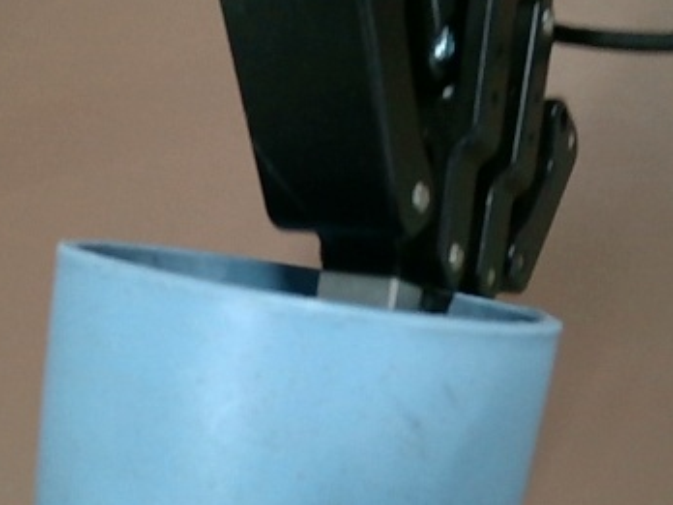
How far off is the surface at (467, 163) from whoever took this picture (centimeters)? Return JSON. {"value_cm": 14.7}
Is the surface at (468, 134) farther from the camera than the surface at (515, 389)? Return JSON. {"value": true}
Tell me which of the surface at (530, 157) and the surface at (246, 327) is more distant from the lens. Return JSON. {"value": "surface at (530, 157)"}
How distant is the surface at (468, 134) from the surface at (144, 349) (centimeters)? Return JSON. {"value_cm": 8.1}
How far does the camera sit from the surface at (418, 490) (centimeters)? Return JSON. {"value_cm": 9.4}
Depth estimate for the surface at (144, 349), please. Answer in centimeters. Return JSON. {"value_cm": 9.0}
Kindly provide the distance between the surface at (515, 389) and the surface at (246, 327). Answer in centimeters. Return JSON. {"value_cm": 3.8}
